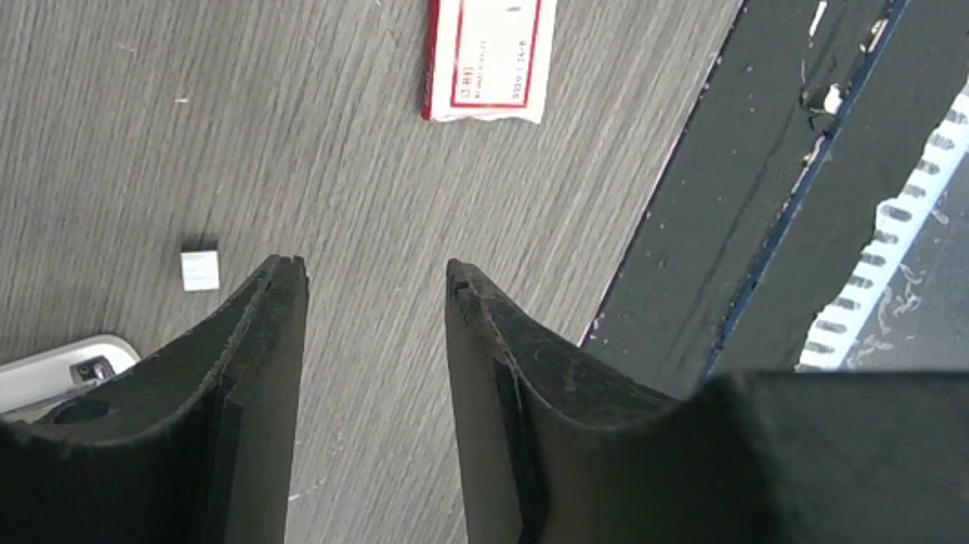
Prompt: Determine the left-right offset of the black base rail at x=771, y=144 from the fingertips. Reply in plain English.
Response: Roughly 15.2 centimeters to the right for the black base rail at x=771, y=144.

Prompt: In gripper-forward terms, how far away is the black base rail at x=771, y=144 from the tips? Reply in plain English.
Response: Still 10.4 centimeters.

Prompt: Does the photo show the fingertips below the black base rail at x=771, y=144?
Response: Yes.

